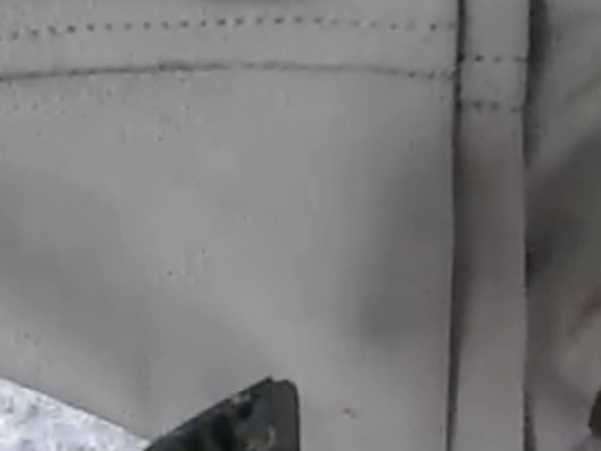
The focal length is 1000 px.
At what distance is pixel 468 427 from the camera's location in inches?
5.87

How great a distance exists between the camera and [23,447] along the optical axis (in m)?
0.174

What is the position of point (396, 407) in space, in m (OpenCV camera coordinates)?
(0.014, 0.027, 0.147)

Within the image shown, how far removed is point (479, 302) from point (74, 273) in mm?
59

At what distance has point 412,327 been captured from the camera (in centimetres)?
14.2

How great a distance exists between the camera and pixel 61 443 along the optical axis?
0.567 feet

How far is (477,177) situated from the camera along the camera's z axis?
0.444 ft

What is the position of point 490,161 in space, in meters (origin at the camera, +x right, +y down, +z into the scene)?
(0.026, -0.009, 0.134)

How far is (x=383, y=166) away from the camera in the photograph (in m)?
0.135

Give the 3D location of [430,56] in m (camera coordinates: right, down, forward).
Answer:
(0.017, -0.022, 0.129)

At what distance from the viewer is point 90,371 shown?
15.4 centimetres

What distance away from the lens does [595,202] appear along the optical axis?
5.36 inches

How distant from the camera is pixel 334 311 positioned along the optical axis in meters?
0.143

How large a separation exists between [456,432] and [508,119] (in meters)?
0.049
